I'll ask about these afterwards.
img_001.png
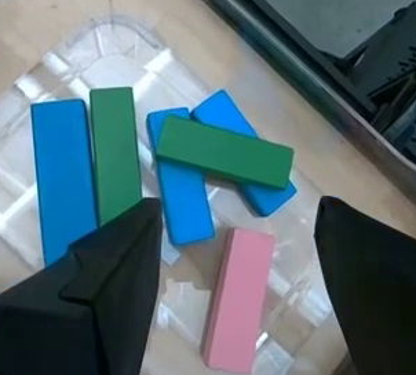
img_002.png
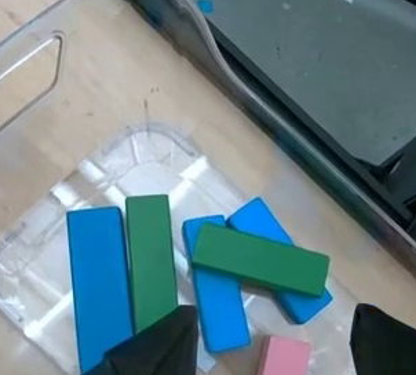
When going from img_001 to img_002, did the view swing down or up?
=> Up
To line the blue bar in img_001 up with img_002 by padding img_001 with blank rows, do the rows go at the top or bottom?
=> Top
